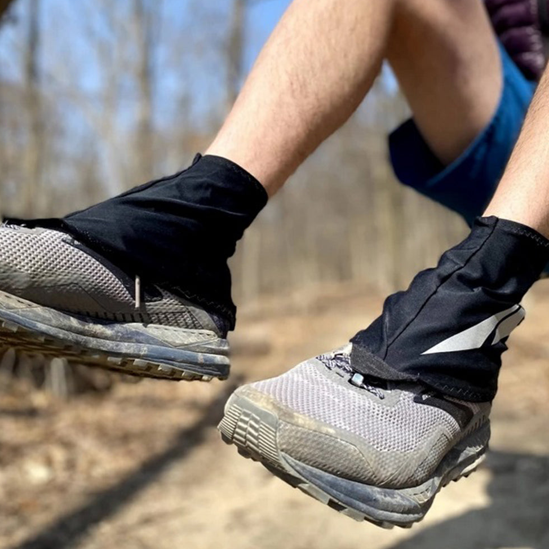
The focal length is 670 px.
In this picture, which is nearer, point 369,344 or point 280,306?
point 369,344

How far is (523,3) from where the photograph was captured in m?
1.67

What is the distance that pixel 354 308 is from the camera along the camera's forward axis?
1195 cm

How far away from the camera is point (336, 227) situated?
3600 cm

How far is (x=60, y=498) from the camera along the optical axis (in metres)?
2.70

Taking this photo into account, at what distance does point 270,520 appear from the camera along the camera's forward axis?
91.3 inches

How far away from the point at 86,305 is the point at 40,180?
4.57m

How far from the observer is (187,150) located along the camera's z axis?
41.8 feet

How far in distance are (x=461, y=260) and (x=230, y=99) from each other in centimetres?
784

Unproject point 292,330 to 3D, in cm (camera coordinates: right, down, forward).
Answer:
(26, 78, 942)

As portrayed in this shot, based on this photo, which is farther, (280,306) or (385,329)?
(280,306)

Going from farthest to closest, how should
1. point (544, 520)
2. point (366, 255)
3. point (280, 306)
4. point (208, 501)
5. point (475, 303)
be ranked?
point (366, 255), point (280, 306), point (208, 501), point (544, 520), point (475, 303)

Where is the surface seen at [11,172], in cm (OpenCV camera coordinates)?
(-286, -111, 736)

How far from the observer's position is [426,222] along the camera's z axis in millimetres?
21728

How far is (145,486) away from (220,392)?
1.95 m

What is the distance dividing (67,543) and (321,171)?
2700 centimetres

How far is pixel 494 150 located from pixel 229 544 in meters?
1.47

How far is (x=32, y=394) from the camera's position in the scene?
4323 millimetres

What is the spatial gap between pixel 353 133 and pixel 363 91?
46.1 ft

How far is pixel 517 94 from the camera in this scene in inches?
63.4

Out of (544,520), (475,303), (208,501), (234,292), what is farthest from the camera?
(234,292)

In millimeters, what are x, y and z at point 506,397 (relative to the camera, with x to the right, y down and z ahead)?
(1410, 749, 4075)

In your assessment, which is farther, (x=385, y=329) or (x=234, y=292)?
(x=234, y=292)
